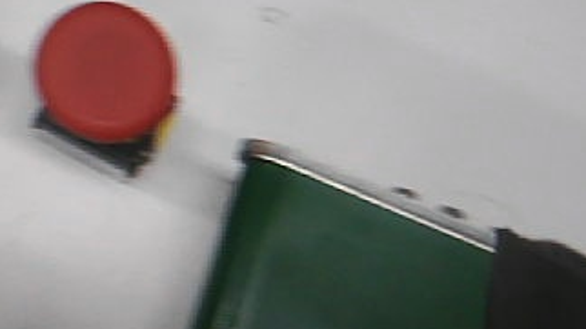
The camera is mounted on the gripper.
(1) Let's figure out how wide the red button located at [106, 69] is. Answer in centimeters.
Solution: 3.6 cm
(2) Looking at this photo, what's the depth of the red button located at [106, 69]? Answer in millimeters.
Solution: 232 mm
